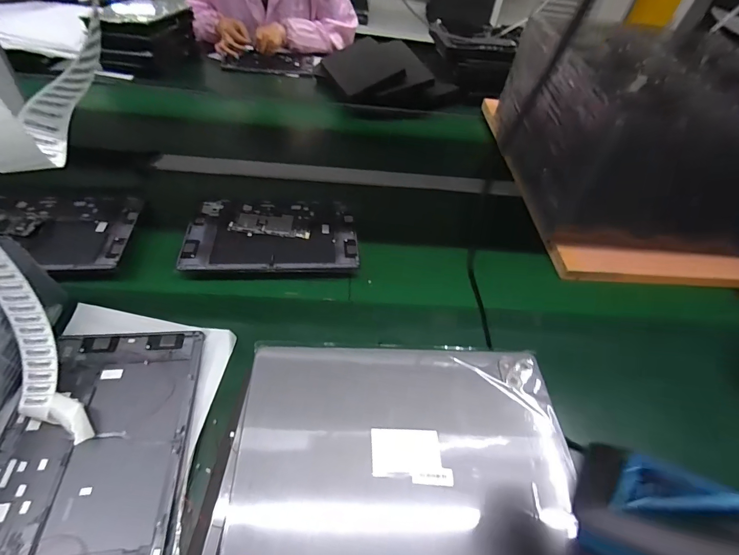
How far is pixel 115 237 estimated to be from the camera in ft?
1.72

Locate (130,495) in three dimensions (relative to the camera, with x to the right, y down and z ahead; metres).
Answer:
(-0.221, 0.202, 0.337)

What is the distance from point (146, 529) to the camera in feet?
1.05

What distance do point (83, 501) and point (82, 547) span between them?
37 mm

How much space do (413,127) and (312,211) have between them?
594mm

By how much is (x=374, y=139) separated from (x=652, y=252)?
77.3 centimetres

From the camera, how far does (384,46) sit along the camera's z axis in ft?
3.14

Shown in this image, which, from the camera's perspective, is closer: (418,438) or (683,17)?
(418,438)

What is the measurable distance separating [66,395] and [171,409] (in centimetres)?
10.7

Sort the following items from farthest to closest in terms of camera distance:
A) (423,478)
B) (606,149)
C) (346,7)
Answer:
(346,7), (606,149), (423,478)

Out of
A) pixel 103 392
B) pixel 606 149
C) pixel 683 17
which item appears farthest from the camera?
pixel 683 17

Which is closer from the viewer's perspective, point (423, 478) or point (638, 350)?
point (423, 478)

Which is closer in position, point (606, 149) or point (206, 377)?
point (206, 377)

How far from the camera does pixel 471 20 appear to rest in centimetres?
206.4

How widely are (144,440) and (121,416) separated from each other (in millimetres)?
41

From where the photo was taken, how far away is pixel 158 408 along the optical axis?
38.8 centimetres

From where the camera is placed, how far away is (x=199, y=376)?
0.41 m

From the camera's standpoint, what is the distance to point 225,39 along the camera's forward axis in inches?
40.22

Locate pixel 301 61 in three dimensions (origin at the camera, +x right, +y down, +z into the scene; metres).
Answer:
(-0.207, -0.662, 1.116)

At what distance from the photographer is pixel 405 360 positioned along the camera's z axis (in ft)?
1.77

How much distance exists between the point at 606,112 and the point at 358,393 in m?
0.52

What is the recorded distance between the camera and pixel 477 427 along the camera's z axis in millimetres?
499

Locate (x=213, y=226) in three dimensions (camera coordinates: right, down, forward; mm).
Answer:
(-241, -79, 561)
